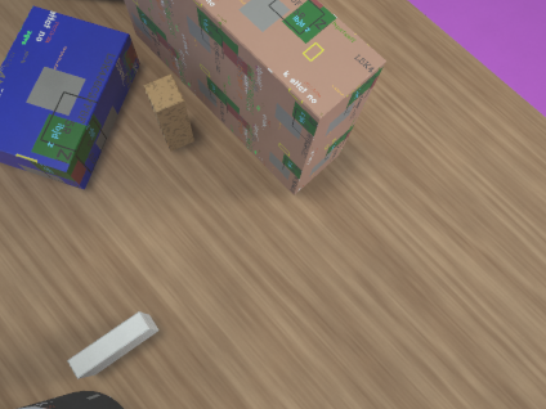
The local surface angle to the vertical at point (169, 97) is 89°.
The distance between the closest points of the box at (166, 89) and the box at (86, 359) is 13.0 centimetres.
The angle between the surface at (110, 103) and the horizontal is 90°.
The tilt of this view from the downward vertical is 15°.
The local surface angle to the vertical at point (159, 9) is 0°.
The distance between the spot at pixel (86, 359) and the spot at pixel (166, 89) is 18.7 centimetres.
